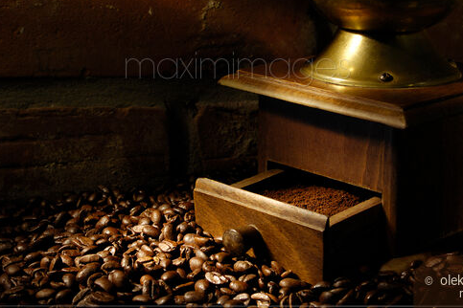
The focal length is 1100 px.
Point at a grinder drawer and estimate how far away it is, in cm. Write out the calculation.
Location: (295, 223)
Edges: (194, 196), (383, 238)
Apparent size = sqrt((383 - 194)^2 + (238 - 196)^2) = 194 px
Real size ≈ 11.5 cm
Distance = focal length * real size / apparent size = 1100 * 11.5 / 194 = 65.2 cm
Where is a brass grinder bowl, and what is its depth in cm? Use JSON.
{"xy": [384, 19], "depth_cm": 65.8}
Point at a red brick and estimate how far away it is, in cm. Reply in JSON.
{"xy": [125, 21], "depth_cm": 75.9}
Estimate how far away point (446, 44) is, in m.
0.803
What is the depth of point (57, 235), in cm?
69.3
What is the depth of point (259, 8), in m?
0.774
